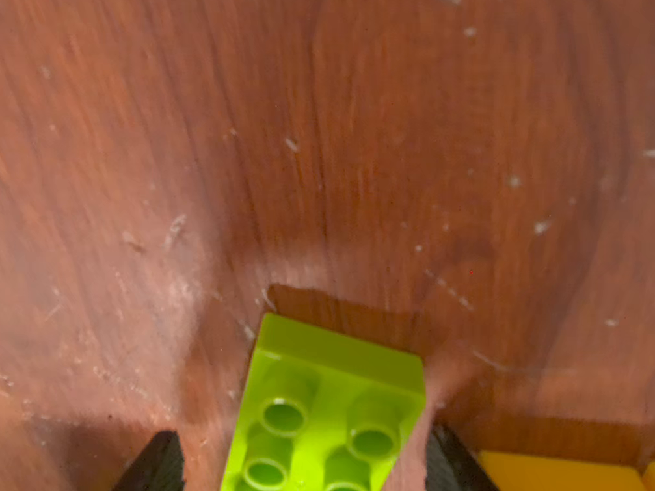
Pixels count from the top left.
Figure out if the end effector must move up or down in its own image frame to point at the loose lime green brick seen at <324, 454>.
Answer: up
Find the distance between the loose lime green brick seen at <324, 454> and the camera. (in centimeters) Round it. Just the number.
Answer: 8
